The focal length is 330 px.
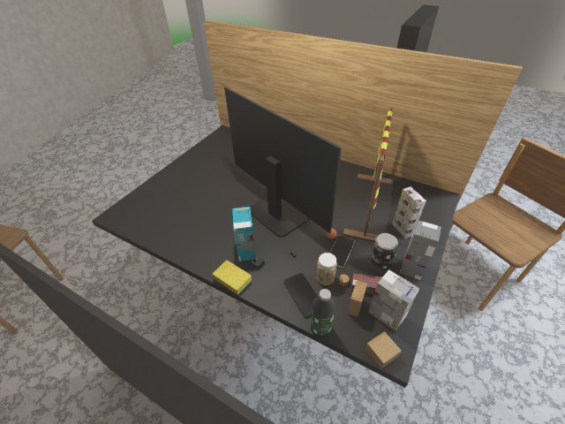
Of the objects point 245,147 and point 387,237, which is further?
point 245,147

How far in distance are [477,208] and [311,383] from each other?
138.6cm

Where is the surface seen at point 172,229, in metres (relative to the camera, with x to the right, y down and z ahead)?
(-0.440, 0.069, 1.315)

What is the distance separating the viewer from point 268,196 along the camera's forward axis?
128.9 centimetres

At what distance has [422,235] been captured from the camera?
99.9 centimetres

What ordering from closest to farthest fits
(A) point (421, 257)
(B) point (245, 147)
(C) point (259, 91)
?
(A) point (421, 257) < (B) point (245, 147) < (C) point (259, 91)

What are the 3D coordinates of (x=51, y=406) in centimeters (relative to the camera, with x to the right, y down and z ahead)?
(-115.5, 97.4, 164.2)

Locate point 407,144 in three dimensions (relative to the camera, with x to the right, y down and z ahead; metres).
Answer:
(0.538, -0.291, 1.415)

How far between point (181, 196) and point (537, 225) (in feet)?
6.312

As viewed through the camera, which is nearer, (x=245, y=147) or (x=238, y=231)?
(x=238, y=231)

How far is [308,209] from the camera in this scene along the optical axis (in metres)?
1.166

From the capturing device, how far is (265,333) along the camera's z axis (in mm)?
1898

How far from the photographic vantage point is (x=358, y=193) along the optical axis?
4.756ft

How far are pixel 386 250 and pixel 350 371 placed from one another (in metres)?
0.968

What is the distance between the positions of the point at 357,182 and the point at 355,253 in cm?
42.1

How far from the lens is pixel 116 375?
1.744 metres

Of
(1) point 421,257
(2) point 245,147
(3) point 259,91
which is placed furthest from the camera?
(3) point 259,91

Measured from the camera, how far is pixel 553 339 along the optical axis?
1841 mm

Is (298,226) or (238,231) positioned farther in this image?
(298,226)

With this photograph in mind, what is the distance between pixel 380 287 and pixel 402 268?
0.773 feet

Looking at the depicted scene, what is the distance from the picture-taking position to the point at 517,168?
1.862 m

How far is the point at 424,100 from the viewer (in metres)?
1.269

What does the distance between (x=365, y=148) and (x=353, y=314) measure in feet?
2.666
